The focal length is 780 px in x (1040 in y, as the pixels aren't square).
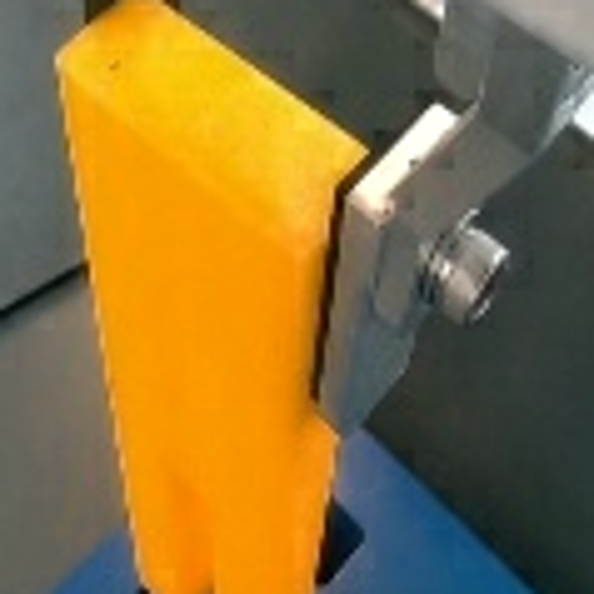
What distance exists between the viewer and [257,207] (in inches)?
4.67

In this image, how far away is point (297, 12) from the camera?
0.392 m

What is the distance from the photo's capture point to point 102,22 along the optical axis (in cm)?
13.5

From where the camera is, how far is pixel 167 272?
140 mm

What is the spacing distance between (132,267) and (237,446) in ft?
0.113

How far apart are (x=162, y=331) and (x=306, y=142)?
0.046m

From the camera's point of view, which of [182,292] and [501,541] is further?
[501,541]

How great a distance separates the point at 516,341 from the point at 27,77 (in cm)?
28.6

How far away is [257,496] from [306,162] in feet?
0.201

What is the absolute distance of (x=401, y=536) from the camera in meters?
0.310

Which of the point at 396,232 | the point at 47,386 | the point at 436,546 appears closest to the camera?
the point at 396,232

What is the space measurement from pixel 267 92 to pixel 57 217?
337 mm

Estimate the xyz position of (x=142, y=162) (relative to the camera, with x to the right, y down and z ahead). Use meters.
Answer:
(-0.026, -0.017, 0.129)

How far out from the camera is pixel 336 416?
0.134 m

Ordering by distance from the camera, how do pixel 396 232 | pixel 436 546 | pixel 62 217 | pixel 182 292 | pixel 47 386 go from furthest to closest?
pixel 62 217
pixel 47 386
pixel 436 546
pixel 182 292
pixel 396 232

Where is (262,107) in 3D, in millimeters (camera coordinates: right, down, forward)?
(-6, -22, 127)

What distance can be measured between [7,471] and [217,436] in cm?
24.3

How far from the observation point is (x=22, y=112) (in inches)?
17.12

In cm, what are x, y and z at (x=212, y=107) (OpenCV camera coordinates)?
(-1.4, -2.2, 12.6)

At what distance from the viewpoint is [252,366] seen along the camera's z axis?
0.452ft

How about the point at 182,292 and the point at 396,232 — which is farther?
the point at 182,292

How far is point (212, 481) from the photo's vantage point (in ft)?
0.560

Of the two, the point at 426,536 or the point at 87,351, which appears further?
the point at 87,351
